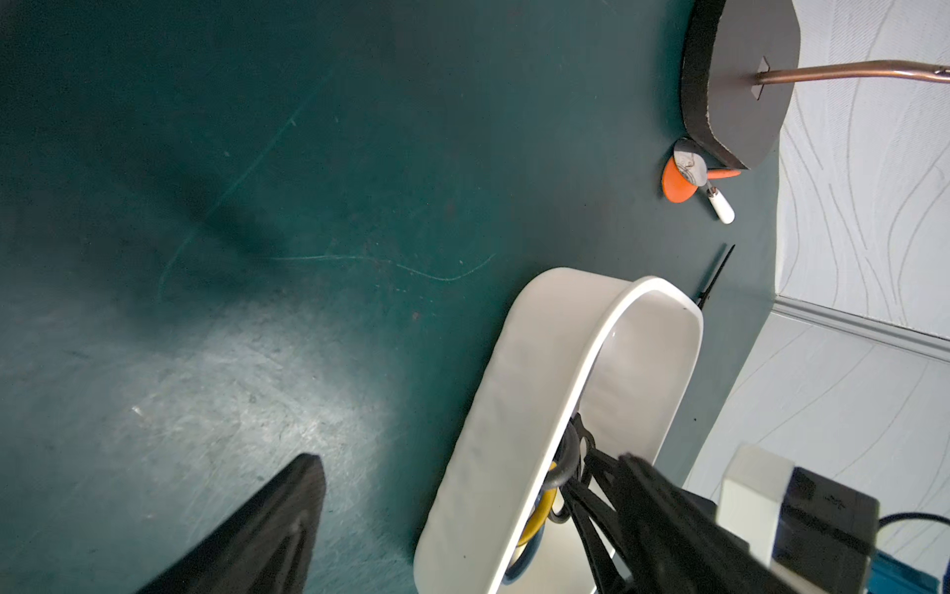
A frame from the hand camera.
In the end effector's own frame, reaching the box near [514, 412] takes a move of 2.2 centimeters right, 4.1 centimeters down and 6.2 centimeters forward.
